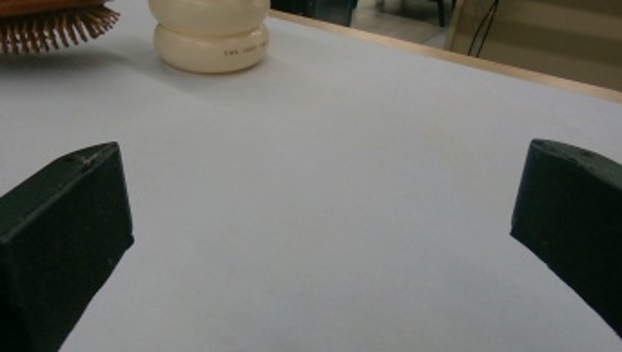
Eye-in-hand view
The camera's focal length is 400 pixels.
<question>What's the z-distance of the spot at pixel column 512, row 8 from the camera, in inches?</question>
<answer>53.0in</answer>
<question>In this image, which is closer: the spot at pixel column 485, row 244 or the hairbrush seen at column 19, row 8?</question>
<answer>the spot at pixel column 485, row 244</answer>
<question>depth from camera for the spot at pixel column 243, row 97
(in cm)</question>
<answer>30.5cm</answer>
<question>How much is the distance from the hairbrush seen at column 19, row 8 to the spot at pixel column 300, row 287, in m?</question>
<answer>0.295m</answer>
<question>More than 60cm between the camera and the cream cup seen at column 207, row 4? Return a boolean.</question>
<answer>false</answer>
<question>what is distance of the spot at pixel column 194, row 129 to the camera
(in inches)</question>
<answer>10.2in</answer>
